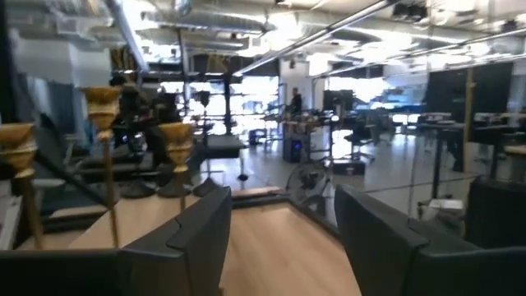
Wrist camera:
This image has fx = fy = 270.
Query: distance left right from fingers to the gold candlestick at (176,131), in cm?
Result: left 8.8 cm
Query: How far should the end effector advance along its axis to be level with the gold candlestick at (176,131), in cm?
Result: around 13.8 cm
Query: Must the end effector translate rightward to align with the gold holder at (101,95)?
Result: no
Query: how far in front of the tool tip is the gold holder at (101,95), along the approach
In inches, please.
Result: around 5.5 in
